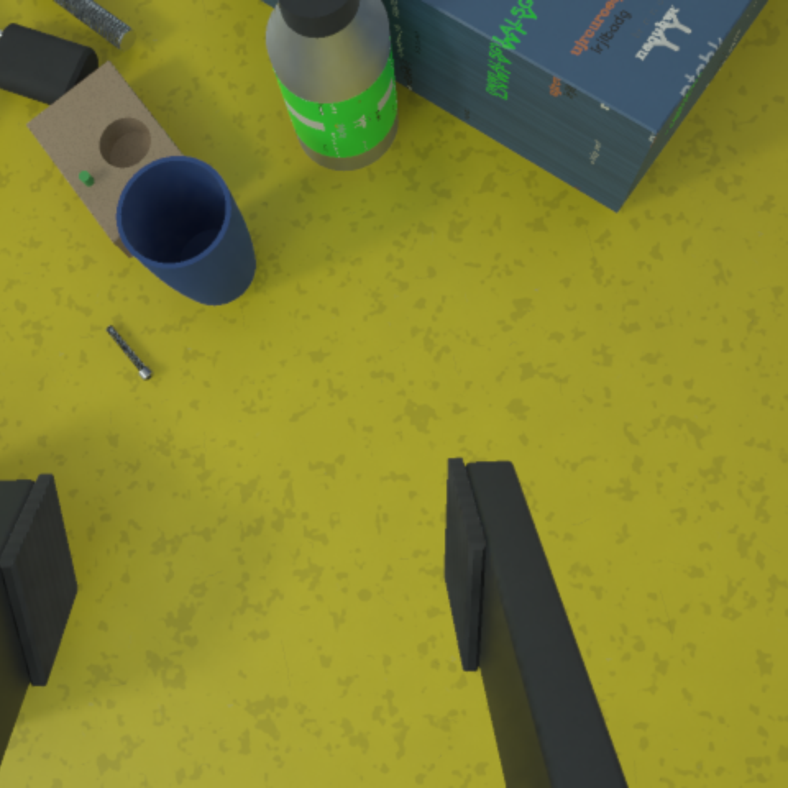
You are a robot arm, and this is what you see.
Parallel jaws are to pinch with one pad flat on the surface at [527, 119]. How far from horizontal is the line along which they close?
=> 0°
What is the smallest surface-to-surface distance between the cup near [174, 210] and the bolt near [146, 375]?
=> 34 millimeters
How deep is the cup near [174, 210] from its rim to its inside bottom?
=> 67 millimeters
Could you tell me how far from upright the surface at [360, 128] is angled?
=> 0°
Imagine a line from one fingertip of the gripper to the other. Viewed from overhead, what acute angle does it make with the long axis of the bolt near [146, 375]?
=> 52°
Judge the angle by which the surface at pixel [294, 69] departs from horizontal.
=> 63°
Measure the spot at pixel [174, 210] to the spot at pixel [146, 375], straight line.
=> 75 millimeters
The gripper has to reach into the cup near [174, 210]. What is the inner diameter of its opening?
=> 43 millimeters
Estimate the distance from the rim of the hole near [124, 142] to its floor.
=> 14 millimeters
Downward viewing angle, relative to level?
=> 79°
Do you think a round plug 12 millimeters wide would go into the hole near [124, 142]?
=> yes
